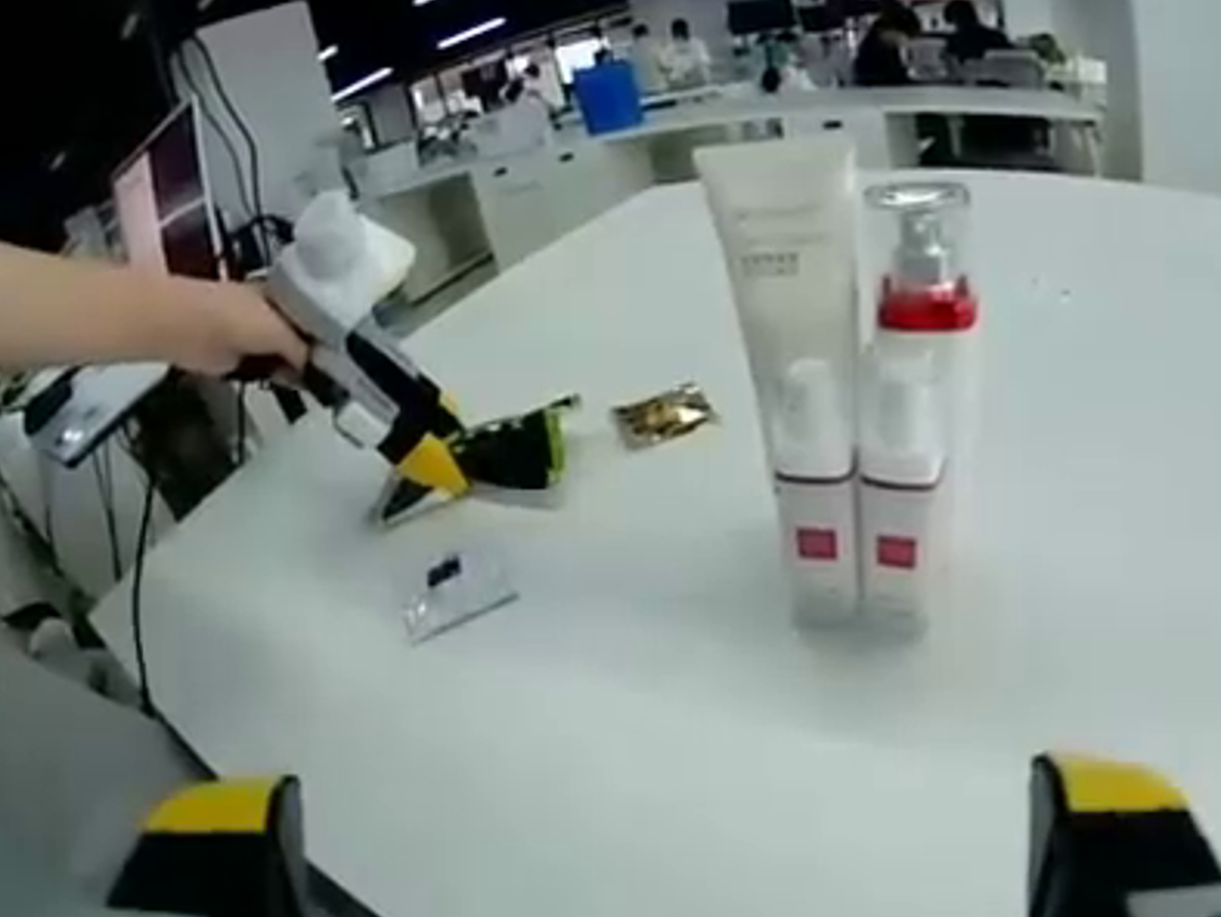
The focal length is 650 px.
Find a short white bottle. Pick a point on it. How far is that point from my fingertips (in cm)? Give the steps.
Where the fingertips would meet: pixel (718, 751), depth ≈ 12.8 cm
Short white bottle: pixel (810, 425), depth ≈ 21.3 cm
Ahead = object depth − fingertip depth = 21.3 − 12.8 = 8.5 cm
Right of the fingertips ≈ 3.8 cm
Down from the fingertips ≈ -7.5 cm
Straight-line distance = √(ahead² + right² + down²) = √(8.5² + 3.8² + (-7.5)²) = 12.0 cm
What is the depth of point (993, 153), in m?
2.46
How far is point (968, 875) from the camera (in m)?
0.17
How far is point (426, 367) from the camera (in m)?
0.63
